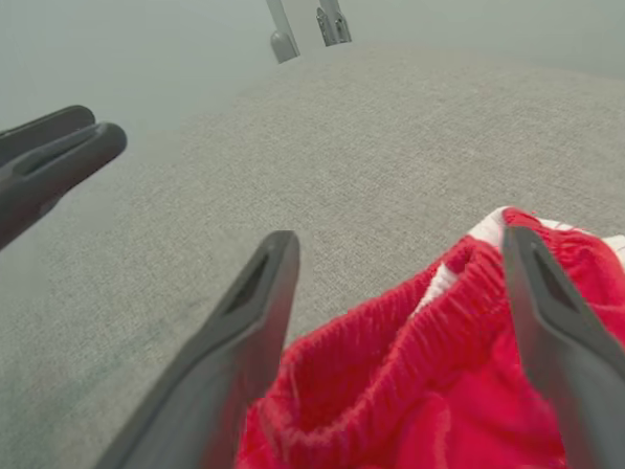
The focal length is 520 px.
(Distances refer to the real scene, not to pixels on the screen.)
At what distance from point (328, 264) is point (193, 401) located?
0.598ft

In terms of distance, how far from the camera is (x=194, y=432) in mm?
70

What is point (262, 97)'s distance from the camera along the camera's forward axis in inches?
18.08

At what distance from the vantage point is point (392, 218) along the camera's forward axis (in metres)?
0.264

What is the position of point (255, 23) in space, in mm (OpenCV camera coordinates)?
(-111, -423, 1037)

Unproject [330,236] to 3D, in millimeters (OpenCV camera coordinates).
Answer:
(10, 1, 269)

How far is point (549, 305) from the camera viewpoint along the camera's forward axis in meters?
0.081

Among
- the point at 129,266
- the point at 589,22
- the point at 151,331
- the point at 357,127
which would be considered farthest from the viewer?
the point at 589,22

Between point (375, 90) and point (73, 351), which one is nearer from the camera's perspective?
point (73, 351)

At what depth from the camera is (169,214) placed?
0.342 metres

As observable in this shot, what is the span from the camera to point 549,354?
77mm

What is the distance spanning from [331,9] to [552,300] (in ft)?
3.525

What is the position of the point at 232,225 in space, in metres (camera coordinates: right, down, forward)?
(-0.044, -0.005, 0.307)

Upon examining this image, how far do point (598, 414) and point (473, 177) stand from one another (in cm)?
21.9

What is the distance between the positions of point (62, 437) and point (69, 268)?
0.125 m

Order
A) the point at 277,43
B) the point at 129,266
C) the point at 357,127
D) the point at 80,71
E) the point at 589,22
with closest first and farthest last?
1. the point at 129,266
2. the point at 357,127
3. the point at 589,22
4. the point at 80,71
5. the point at 277,43

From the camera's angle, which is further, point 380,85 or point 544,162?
point 380,85

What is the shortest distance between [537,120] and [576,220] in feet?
0.338

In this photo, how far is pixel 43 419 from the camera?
0.247 m

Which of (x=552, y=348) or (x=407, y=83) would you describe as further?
(x=407, y=83)

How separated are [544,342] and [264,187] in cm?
26.3

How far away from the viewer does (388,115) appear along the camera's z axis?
0.357 meters

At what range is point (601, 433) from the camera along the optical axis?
0.063m
